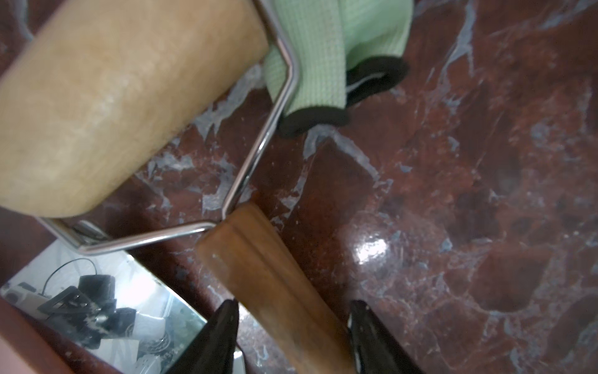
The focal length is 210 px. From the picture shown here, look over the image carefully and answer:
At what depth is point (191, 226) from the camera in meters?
0.10

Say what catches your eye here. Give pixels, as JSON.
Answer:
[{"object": "wooden rolling pin", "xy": [113, 106]}]

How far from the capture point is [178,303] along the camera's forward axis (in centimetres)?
10.5

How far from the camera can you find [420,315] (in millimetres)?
107

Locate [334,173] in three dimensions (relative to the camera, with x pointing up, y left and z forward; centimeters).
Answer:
(0.6, -1.9, 9.4)

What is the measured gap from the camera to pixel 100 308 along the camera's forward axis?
10.2 centimetres

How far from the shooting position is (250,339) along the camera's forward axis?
116 millimetres

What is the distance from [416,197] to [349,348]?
0.222 ft

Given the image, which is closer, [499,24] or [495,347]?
[499,24]

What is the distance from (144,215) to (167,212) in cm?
1.1

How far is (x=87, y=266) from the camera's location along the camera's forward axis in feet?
0.31

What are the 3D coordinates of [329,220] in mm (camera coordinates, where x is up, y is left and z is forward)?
(-14, -18, 99)

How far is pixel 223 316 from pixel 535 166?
14.2 cm

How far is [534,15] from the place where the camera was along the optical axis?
0.08 metres

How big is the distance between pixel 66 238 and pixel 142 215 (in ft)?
0.09

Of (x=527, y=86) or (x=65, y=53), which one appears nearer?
(x=65, y=53)

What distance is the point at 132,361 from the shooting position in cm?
11.5

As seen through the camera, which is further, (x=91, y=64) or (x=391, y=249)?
(x=391, y=249)
